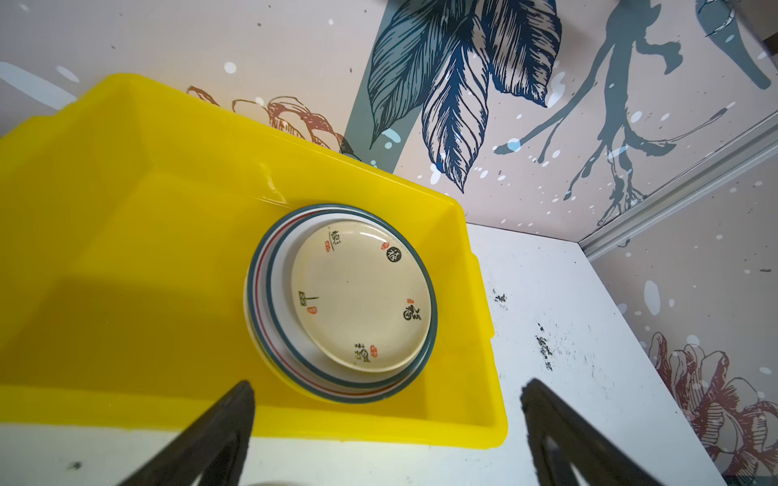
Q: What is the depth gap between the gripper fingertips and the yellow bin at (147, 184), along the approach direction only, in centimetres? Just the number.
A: 22.2
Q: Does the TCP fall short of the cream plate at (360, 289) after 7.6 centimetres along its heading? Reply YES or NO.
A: YES
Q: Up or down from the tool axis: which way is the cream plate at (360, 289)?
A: down
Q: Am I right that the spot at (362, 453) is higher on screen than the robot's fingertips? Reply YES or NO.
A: NO
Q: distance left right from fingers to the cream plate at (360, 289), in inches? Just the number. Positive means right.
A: -1.0
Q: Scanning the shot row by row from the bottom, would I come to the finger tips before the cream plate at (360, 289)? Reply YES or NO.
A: YES
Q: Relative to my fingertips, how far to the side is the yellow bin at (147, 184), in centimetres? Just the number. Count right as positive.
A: -25.0
